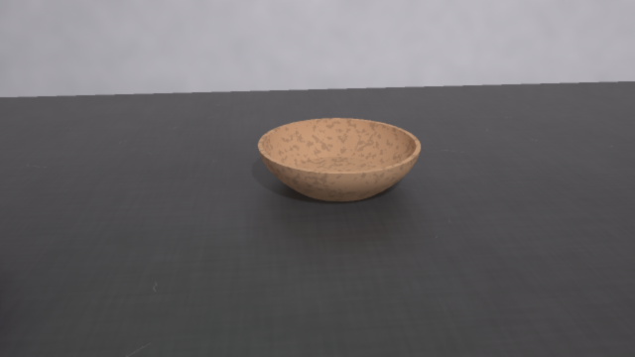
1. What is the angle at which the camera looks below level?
roughly 24 deg
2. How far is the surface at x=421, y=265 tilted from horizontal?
roughly 0 deg
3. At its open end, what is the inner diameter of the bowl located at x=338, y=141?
roughly 3.3 in
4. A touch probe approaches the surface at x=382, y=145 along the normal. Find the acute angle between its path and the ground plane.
roughly 37 deg
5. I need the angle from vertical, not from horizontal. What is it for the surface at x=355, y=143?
roughly 40 deg
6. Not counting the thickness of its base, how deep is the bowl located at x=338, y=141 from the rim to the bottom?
roughly 0.8 in
